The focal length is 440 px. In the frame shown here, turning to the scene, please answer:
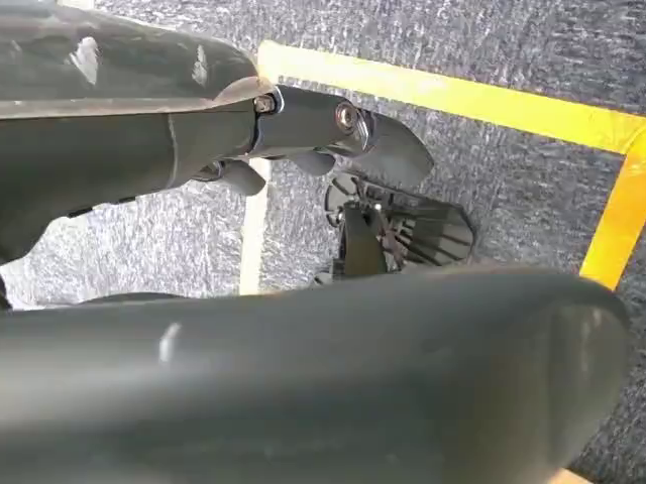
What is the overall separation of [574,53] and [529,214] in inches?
7.38

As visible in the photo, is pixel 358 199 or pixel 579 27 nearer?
pixel 579 27

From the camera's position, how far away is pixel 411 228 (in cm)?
64.3

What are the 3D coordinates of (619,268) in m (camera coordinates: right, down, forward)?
(0.353, 0.032, 0.535)

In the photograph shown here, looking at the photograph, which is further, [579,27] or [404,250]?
[404,250]

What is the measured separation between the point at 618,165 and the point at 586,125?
57 mm

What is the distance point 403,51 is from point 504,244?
0.934 feet

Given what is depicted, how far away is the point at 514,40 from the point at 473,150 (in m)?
0.131

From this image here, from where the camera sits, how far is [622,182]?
0.505 metres

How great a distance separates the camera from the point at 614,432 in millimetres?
605

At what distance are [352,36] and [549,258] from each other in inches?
15.30

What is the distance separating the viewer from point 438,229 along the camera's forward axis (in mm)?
624

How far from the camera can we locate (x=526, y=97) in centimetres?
52.0

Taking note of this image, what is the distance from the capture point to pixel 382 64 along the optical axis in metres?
0.587

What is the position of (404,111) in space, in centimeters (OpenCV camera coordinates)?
(10.9, -17.6, 59.5)

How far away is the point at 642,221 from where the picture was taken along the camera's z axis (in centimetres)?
50.8

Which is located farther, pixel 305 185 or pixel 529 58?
pixel 305 185

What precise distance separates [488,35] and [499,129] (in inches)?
4.29

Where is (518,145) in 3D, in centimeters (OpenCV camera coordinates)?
(23.7, -11.7, 54.3)

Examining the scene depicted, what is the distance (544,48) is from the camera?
496 mm

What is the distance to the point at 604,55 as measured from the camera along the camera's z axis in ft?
1.552
